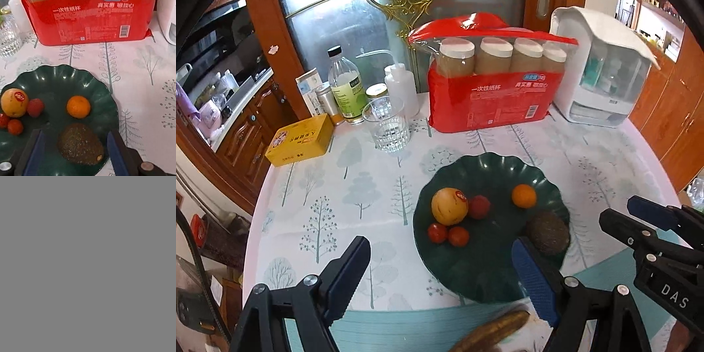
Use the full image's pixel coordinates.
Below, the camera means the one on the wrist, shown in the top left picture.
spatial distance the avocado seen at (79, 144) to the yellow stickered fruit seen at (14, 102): 14 cm
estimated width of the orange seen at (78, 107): 4 cm
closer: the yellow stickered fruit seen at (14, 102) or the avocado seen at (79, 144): The avocado
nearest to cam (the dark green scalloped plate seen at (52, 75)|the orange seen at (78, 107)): The orange
